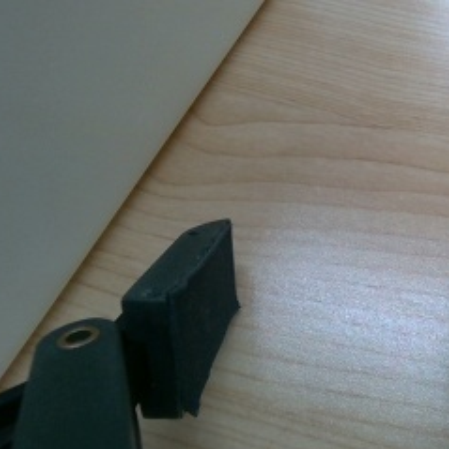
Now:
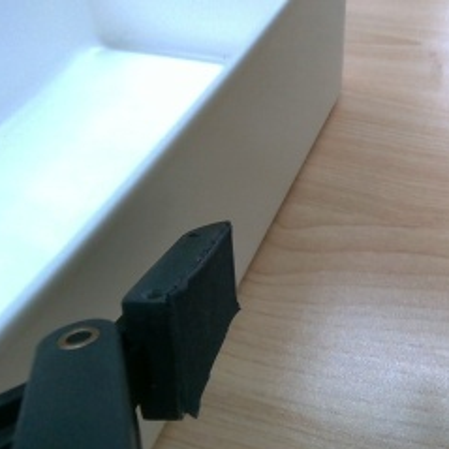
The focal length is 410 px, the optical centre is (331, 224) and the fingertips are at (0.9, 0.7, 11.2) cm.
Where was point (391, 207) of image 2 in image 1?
[356, 101]
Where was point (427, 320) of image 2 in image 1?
[393, 252]
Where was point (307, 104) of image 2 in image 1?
out of view
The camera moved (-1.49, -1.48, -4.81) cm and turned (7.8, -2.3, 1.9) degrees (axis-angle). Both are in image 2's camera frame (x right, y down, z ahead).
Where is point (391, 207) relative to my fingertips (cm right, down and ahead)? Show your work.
Same point in image 1: (356, 101)
Lens distortion: small
Without the rotation = (356, 101) rotated by (-7.8, 2.3, -1.9) degrees = (368, 159)
Parallax in y = 159 − 207 = -48 px
Pixels from centre = 159 − 224 = -65 px
Depth = (focal length × move down − pixels from centre × move ahead) ÷ parallax = (410 × (-1.48) − (-65) × (-4.81)) ÷ (-48) = (-606.8 − 312.65) ÷ (-48) = -919.45 ÷ (-48) = 19.2 cm
Right of the camera = (x − centre x) × depth ÷ focal length = (391 − 331) × 19.2 ÷ 410 = 2.8 cm
Down from the camera = (y − centre y) × depth ÷ focal length = (207 − 224) × 19.2 ÷ 410 = -0.8 cm
From the fingertips = (right, down, depth) − fingertips = (2.8, -0.8, 19.2) − (0.9, 0.7, 11.2) = (1.9, -1.5, 8.0) cm
Between the fingers? no
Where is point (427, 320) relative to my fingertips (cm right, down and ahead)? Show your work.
Same point in image 1: (393, 252)
Lens distortion: small
Without the rotation = (393, 252) rotated by (-7.8, 2.3, -1.9) degrees = (413, 307)
Parallax in x = 413 − 427 = -14 px
Pixels from centre = 413 − 331 = 82 px
Depth = (focal length × move right − pixels from centre × move ahead) ÷ parallax = (410 × (-1.49) − 82 × (-4.81)) ÷ (-14) = (-610.9 − (-394.42)) ÷ (-14) = -216.48 ÷ (-14) = 15.5 cm
Right of the camera = (x − centre x) × depth ÷ focal length = (427 − 331) × 15.5 ÷ 410 = 3.6 cm
Down from the camera = (y − centre y) × depth ÷ focal length = (320 − 224) × 15.5 ÷ 410 = 3.6 cm
From the fingertips = (right, down, depth) − fingertips = (3.6, 3.6, 15.5) − (0.9, 0.7, 11.2) = (2.7, 2.9, 4.3) cm
Between the fingers? no
